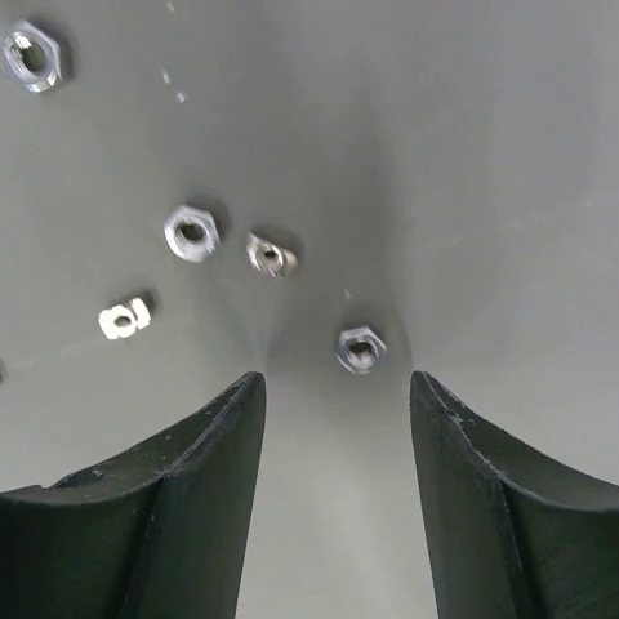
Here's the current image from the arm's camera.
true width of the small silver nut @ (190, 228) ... 1.4 cm
